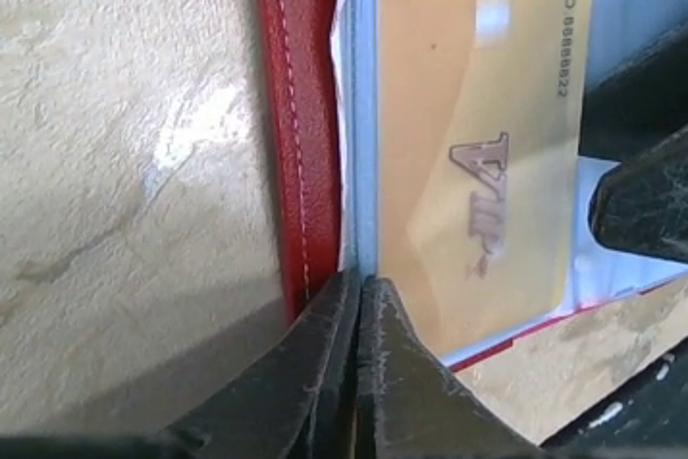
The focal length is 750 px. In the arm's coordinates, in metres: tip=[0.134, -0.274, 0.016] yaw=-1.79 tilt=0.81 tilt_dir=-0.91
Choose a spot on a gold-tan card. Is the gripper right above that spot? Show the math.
Gold-tan card: at (480, 43)
Going straight down, the gripper lands at: (345, 281)
Offset right in the picture ~ 0.025 m
Offset up in the picture ~ 0.048 m
Picture right, in the arm's axes = (cos(yaw), sin(yaw)) = (cos(-1.79), sin(-1.79)) = (-0.217, -0.976)
Picture up, in the arm's axes = (-sin(yaw), cos(yaw)) = (0.976, -0.217)
Move = offset right * picture right + offset up * picture up = 0.025 * (-0.217, -0.976) + 0.048 * (0.976, -0.217) = (0.041, -0.035) m
New position = tip + move = (0.134, -0.274) + (0.041, -0.035) = (0.175, -0.309) m
Distance to move = sqrt(0.041**2 + (-0.035)**2) = 0.054 m
Lined up (within 0.02 m)? 0.054 >= 0.02, so no
